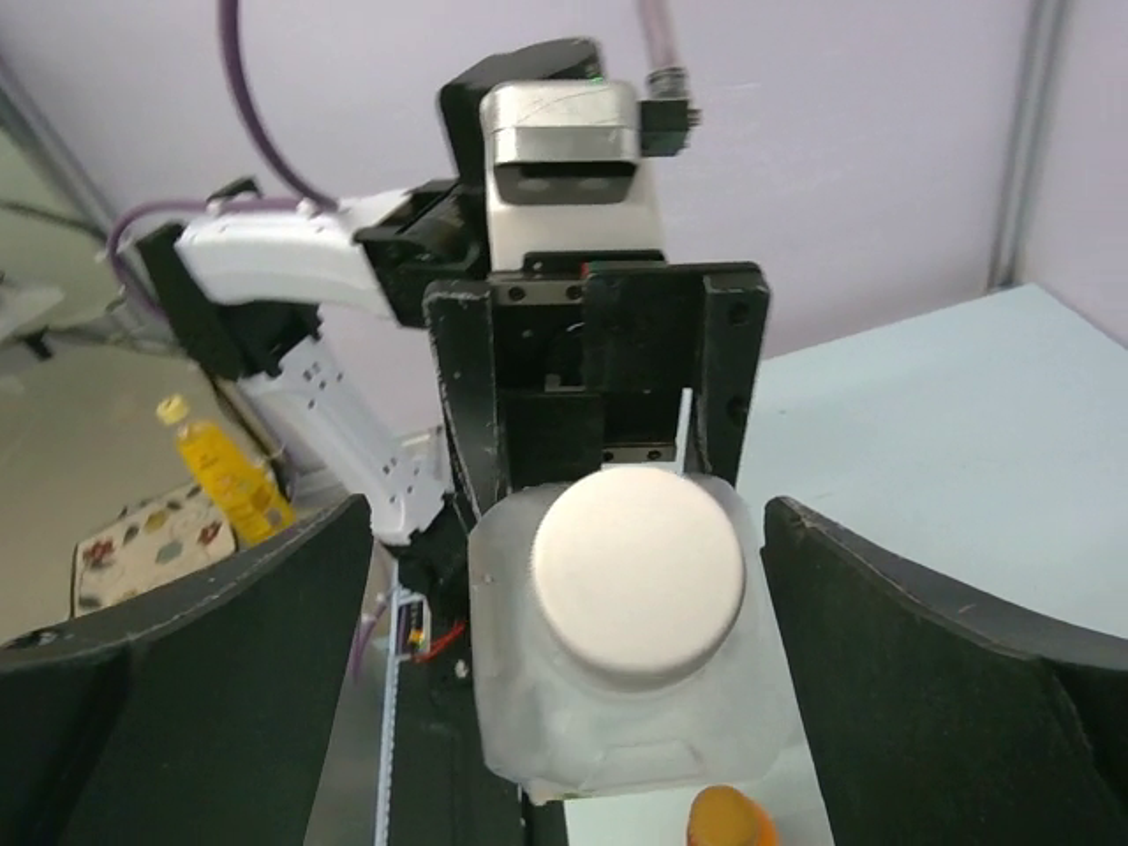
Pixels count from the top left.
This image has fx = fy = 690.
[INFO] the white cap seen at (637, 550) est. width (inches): 1.6
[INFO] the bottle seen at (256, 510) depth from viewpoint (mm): 858
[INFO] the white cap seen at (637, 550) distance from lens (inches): 5.2
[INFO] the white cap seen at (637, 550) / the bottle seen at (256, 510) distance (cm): 83.7
